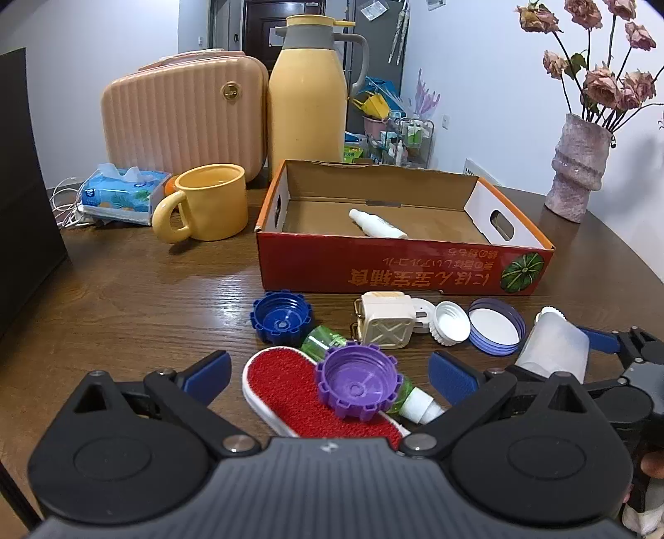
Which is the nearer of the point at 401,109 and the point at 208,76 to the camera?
the point at 208,76

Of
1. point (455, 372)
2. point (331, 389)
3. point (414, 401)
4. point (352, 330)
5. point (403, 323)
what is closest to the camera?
point (455, 372)

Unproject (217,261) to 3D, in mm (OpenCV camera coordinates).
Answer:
(-135, -19, 354)

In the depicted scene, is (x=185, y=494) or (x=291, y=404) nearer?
(x=185, y=494)

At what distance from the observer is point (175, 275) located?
32.9 cm

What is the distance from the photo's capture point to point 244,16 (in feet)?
10.46

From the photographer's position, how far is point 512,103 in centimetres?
100.0

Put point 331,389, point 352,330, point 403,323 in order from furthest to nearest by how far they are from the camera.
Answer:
point 352,330, point 403,323, point 331,389

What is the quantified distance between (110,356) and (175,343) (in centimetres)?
7.1

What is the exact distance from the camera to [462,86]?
55.50 inches

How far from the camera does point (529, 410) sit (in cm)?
6.8

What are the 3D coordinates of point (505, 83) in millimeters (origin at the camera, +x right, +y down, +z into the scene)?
(777, -863, 1018)

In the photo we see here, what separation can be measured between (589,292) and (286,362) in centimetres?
44.4

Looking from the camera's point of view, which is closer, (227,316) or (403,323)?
(403,323)

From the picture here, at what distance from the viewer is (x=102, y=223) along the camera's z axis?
1.357 feet

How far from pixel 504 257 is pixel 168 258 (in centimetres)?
39.2

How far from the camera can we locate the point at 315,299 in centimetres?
31.1

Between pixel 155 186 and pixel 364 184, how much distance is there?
329mm

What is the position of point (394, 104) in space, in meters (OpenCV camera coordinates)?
(0.516, -1.397, 2.198)

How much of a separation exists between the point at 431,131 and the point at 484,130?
2.198 ft

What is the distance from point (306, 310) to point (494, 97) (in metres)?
1.46

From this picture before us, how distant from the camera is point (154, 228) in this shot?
328 millimetres

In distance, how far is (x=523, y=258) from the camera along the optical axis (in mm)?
291
